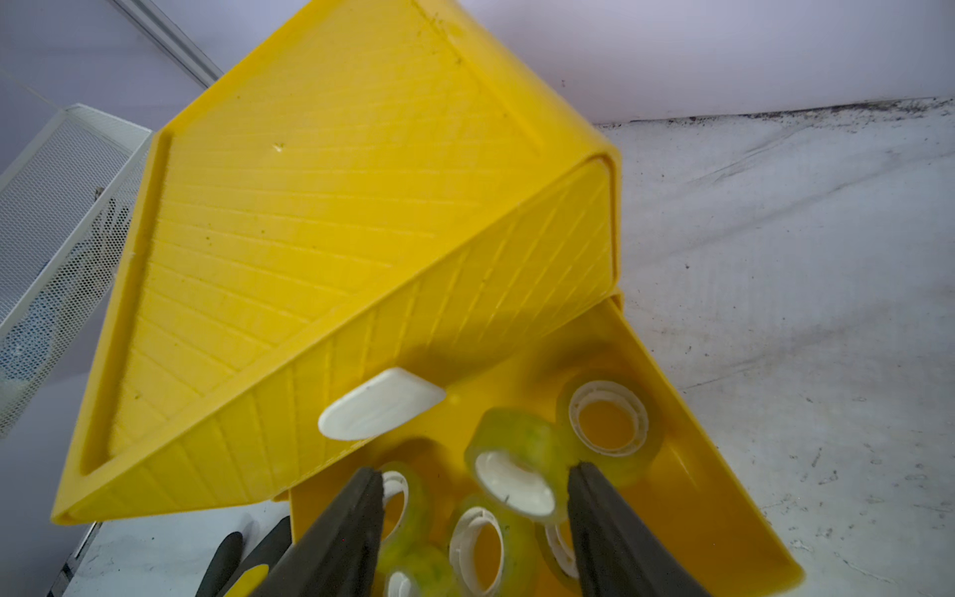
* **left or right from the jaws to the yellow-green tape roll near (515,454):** right
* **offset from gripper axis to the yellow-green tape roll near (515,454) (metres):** right by 0.02, down by 0.03
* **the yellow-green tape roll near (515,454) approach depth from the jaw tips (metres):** 0.03
